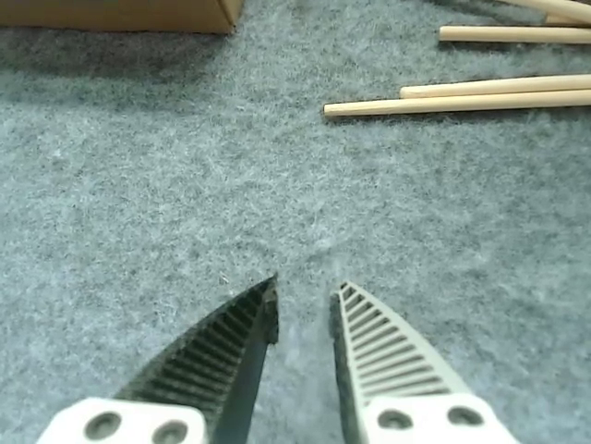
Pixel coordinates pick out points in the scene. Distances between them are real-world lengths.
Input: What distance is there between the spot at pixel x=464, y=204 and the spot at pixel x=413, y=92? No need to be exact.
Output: About 5 cm.
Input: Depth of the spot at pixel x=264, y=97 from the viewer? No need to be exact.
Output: About 18 cm.
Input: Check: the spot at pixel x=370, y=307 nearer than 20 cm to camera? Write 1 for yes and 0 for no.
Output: 1
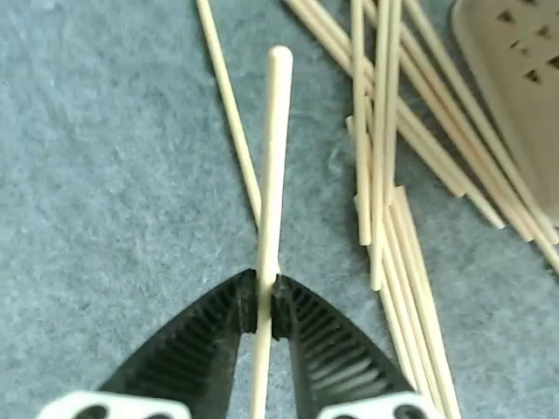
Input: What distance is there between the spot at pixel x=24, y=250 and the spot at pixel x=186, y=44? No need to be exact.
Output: About 13 cm.
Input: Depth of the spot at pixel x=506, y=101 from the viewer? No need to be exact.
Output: About 21 cm.
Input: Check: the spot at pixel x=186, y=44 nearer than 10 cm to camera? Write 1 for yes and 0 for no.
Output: 0
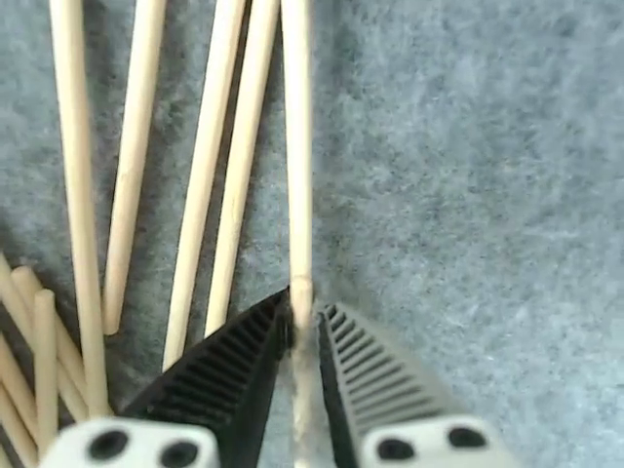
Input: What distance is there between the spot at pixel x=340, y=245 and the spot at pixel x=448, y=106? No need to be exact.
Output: About 5 cm.
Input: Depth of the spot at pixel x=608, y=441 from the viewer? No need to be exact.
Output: About 18 cm.
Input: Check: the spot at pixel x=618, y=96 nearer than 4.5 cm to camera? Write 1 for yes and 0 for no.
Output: 0
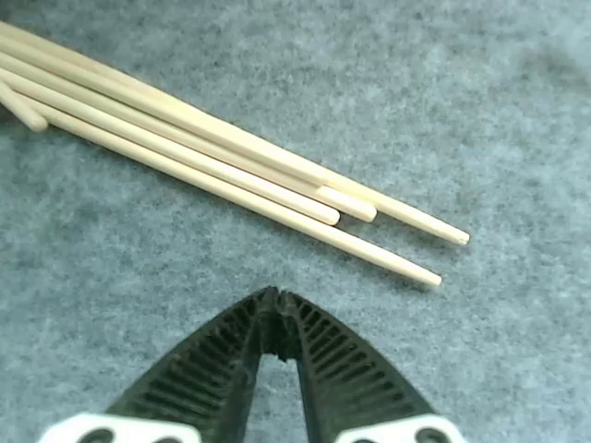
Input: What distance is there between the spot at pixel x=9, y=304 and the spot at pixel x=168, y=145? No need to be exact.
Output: About 7 cm.
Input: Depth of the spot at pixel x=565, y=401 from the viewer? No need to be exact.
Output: About 13 cm.
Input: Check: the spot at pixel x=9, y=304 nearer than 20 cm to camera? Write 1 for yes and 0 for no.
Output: 1
